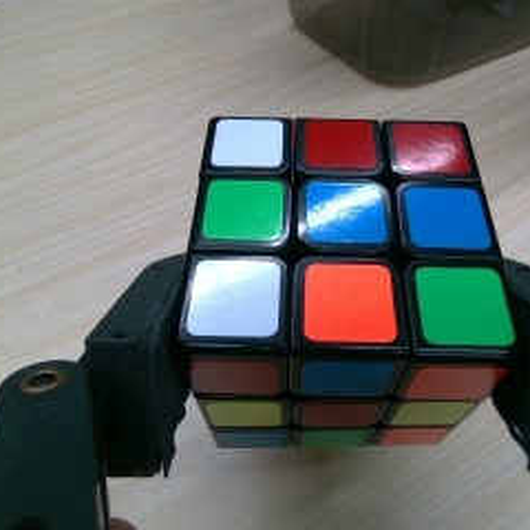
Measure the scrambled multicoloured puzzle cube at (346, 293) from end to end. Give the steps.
Actual size: about 6.8 cm
Opposite edges: (346, 120), (346, 444)
Apparent size = 444 - 120 = 324 px
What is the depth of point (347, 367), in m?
0.073
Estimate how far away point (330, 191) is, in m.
0.088
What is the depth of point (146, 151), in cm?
24.8
